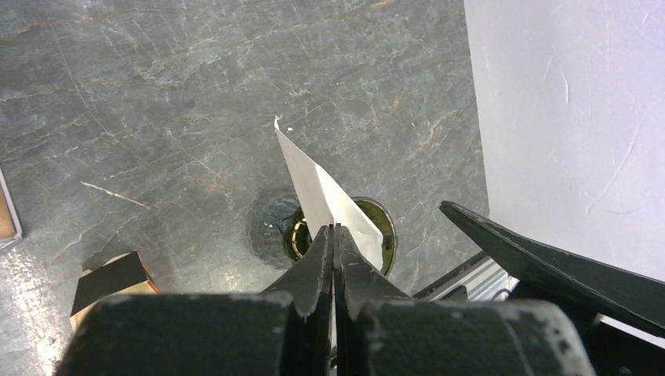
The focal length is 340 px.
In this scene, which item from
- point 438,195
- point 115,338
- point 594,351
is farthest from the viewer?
point 438,195

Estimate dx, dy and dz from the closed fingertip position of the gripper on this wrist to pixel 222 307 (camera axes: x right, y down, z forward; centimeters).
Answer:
(-0.9, -0.7, -11.7)

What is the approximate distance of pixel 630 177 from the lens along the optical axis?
0.637 m

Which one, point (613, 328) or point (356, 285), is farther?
point (613, 328)

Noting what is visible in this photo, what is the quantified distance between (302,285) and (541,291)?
0.523 ft

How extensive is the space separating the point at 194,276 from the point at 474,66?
2.393 ft

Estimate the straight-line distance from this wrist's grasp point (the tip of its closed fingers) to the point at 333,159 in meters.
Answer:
0.395

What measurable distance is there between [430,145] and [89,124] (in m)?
0.556

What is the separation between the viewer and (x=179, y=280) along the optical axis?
15.92 inches

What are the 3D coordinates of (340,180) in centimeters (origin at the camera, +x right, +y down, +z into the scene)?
(0.5, -1.3, 54.9)

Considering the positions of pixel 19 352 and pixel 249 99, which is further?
pixel 249 99

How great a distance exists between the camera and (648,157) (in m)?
0.610

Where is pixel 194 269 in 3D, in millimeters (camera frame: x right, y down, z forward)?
(-177, 100, 415)

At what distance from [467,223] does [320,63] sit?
0.413 metres

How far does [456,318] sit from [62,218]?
421 millimetres

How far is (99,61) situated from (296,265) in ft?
1.264

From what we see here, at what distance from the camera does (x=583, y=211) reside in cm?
71.3

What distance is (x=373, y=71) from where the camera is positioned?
0.588 m

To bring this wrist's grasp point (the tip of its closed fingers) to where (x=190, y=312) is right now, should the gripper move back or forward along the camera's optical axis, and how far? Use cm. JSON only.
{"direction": "back", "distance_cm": 11.7}

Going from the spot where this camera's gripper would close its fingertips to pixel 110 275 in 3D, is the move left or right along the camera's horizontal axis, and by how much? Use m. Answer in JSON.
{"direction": "left", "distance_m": 0.202}

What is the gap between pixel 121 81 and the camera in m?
0.366

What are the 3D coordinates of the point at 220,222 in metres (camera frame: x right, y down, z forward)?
(-0.150, 0.043, 0.433)

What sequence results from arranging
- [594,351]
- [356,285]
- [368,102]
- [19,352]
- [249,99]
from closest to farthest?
[356,285]
[594,351]
[19,352]
[249,99]
[368,102]

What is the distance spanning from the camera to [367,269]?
9.3 cm

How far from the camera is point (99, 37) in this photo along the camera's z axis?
35.4 cm

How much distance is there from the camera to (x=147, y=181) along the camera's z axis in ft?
1.256

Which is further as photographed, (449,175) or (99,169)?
(449,175)
